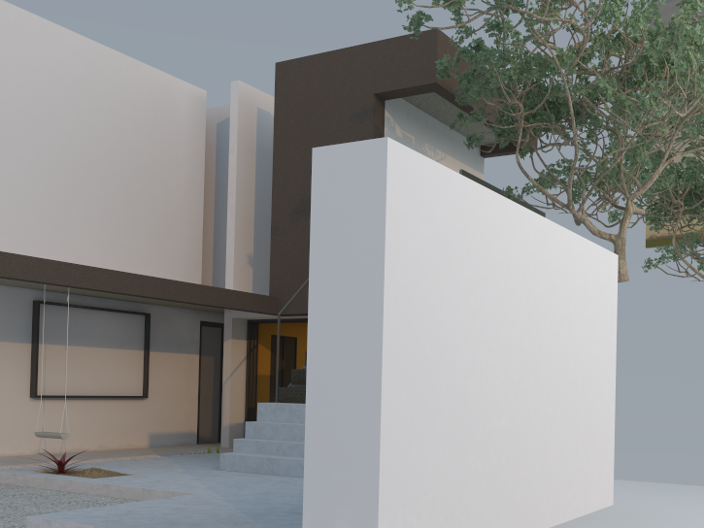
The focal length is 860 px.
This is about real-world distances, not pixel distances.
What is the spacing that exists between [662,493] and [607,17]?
8506mm

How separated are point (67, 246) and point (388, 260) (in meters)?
8.66

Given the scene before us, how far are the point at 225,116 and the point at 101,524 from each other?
421 inches

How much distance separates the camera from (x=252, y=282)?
14.1 m

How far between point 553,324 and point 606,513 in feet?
20.0

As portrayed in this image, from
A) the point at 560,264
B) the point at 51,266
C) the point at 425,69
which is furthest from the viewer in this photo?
the point at 425,69

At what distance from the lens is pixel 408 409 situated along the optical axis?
15.2 feet

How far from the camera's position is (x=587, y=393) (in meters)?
7.19

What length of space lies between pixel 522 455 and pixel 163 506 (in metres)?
2.72

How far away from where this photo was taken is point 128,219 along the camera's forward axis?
13.1 meters

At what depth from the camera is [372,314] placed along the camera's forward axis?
4.50m

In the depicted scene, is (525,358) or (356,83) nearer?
(525,358)

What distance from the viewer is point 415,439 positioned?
467cm

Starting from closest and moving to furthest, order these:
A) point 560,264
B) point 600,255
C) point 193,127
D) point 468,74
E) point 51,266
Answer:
point 560,264 → point 600,255 → point 51,266 → point 468,74 → point 193,127

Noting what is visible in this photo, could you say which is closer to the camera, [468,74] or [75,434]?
[468,74]

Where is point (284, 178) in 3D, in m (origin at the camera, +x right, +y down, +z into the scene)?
(-0.97, -1.24, 12.97)

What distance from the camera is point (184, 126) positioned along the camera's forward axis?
14229 mm

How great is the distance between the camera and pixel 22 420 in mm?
11329

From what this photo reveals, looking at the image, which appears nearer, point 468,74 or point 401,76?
point 468,74

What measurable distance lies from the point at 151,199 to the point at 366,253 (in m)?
9.54

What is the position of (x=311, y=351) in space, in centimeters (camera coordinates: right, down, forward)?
(-22, 48, 469)

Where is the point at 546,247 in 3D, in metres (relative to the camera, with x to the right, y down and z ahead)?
(1.47, -0.13, 6.47)

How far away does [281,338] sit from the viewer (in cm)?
1463
